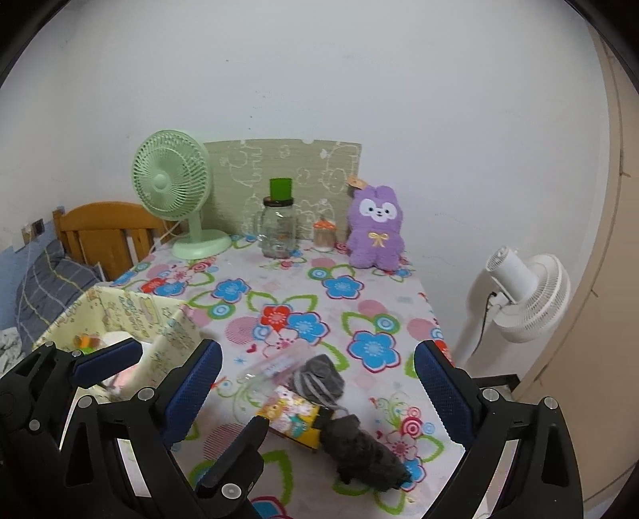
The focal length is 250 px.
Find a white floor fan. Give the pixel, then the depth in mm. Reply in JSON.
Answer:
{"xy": [526, 300], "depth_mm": 484}

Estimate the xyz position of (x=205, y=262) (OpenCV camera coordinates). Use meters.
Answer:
(-0.270, -0.028, 0.553)

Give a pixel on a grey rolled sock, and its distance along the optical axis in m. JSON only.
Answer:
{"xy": [317, 377], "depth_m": 0.241}

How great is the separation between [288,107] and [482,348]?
1.15 meters

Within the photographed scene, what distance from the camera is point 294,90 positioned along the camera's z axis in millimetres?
505

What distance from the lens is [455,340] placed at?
2.727 ft

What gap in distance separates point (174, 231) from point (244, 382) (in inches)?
24.57

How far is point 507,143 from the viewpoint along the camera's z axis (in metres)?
0.48

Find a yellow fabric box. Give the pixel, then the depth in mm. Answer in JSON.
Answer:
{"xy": [131, 315], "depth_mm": 270}

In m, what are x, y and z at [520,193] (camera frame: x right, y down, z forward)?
(0.632, -0.250, 0.543)

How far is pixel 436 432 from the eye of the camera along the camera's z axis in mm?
218

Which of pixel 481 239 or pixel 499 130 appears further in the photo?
pixel 481 239

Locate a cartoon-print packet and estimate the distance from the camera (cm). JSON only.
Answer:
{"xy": [293, 415], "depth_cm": 22.0}

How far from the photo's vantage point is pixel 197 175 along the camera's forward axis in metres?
0.44

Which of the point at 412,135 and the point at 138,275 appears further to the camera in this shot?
the point at 412,135

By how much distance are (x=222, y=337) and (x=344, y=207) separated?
466mm

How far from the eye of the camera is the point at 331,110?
0.53 meters

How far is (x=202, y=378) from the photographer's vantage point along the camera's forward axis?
0.282ft

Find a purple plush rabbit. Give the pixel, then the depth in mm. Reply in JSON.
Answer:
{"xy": [376, 232], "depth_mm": 540}

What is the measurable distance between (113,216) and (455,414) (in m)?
1.07

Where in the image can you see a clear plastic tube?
(275,369)

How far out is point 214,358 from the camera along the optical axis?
0.10 metres

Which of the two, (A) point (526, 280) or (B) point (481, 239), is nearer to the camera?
(A) point (526, 280)
